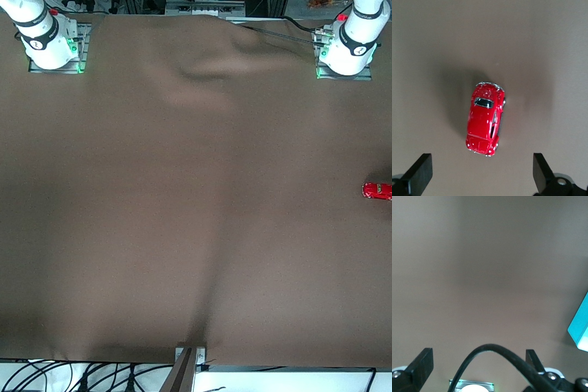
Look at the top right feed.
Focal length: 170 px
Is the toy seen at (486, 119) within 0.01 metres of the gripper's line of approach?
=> No
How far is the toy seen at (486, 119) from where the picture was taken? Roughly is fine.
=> 0.21 metres
